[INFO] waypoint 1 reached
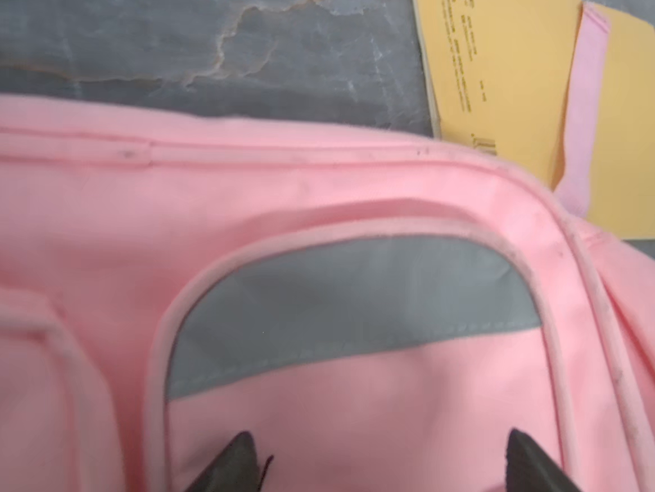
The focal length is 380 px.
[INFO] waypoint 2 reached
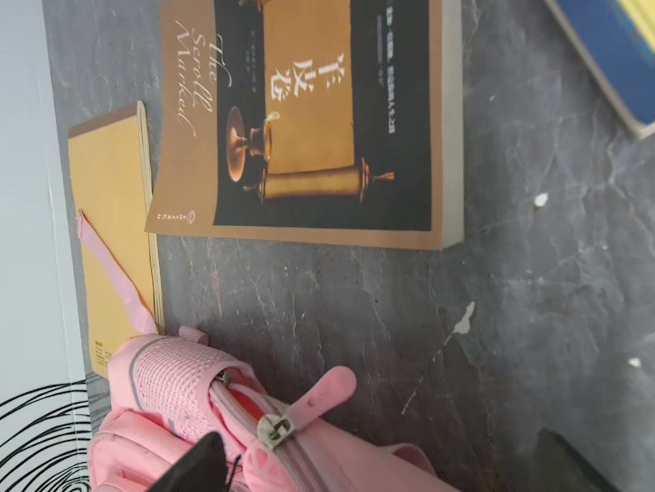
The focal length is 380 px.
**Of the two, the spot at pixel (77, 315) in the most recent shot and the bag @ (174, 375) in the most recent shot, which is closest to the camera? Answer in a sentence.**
Between the spot at pixel (77, 315) in the most recent shot and the bag @ (174, 375) in the most recent shot, the one more in the foreground is the bag @ (174, 375) in the most recent shot.

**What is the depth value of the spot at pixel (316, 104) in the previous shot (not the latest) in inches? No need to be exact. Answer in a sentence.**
Relative to the camera, the spot at pixel (316, 104) in the previous shot (not the latest) sits at a depth of 7 inches.

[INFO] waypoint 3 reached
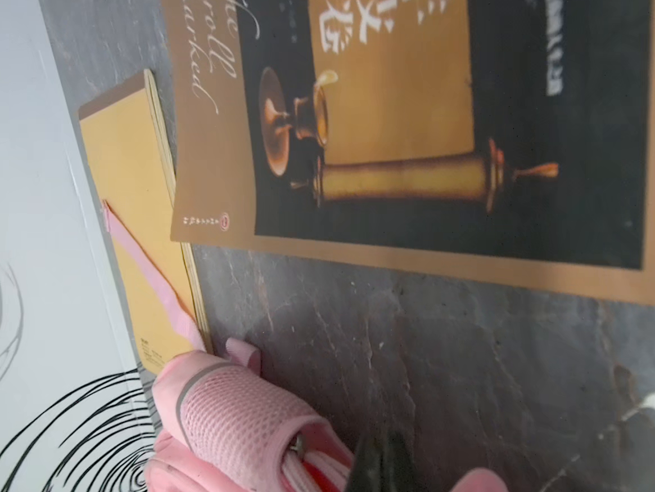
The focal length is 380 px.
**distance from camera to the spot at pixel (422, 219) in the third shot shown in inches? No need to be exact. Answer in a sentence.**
The spot at pixel (422, 219) in the third shot shown lies at roughly 4 inches from the camera.

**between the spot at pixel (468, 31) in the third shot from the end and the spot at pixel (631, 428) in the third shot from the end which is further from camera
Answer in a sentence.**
Of the spot at pixel (468, 31) in the third shot from the end and the spot at pixel (631, 428) in the third shot from the end, the one sitting further away is the spot at pixel (468, 31) in the third shot from the end.

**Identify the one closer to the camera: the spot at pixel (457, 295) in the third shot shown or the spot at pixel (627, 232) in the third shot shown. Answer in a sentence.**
Looking at the spot at pixel (457, 295) in the third shot shown and the spot at pixel (627, 232) in the third shot shown, the camera sits closer to the spot at pixel (627, 232) in the third shot shown.

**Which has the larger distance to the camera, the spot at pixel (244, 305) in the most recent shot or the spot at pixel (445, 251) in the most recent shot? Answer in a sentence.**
Given the spot at pixel (244, 305) in the most recent shot and the spot at pixel (445, 251) in the most recent shot, the farther one from the lens is the spot at pixel (244, 305) in the most recent shot.

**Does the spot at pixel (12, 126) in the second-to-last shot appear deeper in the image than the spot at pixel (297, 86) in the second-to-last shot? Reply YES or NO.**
YES.

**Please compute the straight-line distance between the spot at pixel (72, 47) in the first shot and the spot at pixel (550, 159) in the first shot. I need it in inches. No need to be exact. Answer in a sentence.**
distance from the spot at pixel (72, 47) in the first shot to the spot at pixel (550, 159) in the first shot is roughly 9 inches

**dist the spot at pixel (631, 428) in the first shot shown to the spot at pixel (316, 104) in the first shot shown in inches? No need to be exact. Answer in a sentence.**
The vector from the spot at pixel (631, 428) in the first shot shown to the spot at pixel (316, 104) in the first shot shown has a length of 7 inches.

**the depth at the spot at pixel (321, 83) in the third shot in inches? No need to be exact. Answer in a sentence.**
Relative to the camera, the spot at pixel (321, 83) in the third shot sits at a depth of 5 inches.

